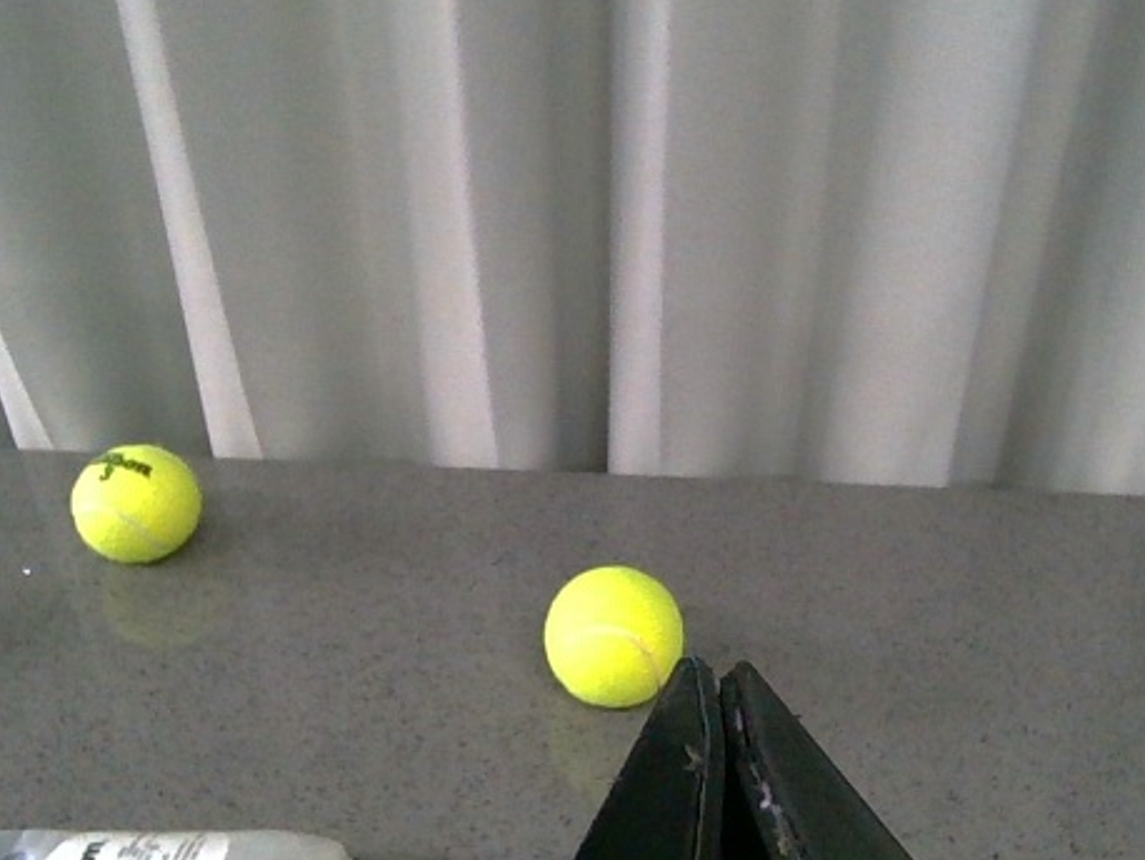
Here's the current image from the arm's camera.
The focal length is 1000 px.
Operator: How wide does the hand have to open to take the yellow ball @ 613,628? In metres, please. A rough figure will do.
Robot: 0.07 metres.
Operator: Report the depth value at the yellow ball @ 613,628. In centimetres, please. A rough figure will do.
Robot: 46 centimetres.
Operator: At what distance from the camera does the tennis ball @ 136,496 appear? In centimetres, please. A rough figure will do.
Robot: 55 centimetres.
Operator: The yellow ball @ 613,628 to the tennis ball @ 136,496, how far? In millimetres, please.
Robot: 289 millimetres.
